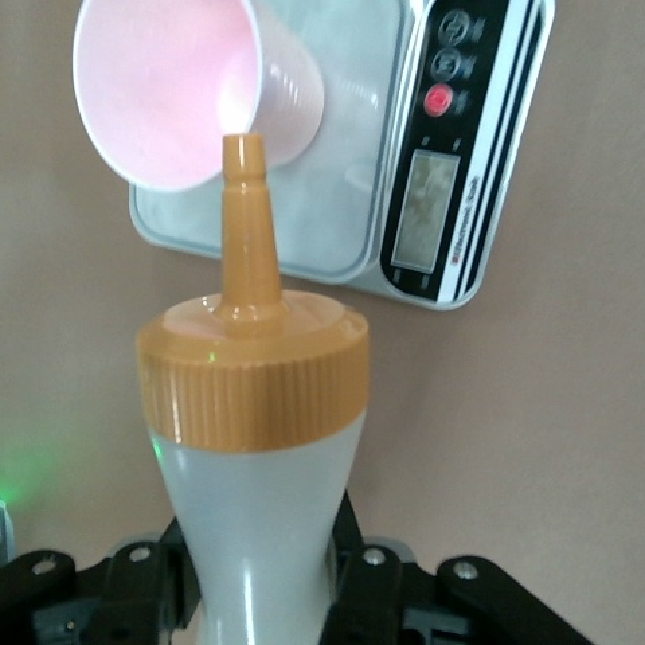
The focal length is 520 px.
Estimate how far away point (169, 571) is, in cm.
11.5
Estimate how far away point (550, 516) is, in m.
0.288
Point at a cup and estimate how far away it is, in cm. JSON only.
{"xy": [190, 89], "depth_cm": 22.9}
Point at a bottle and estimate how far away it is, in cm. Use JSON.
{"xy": [258, 444], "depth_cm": 9.7}
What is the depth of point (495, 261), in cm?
26.3
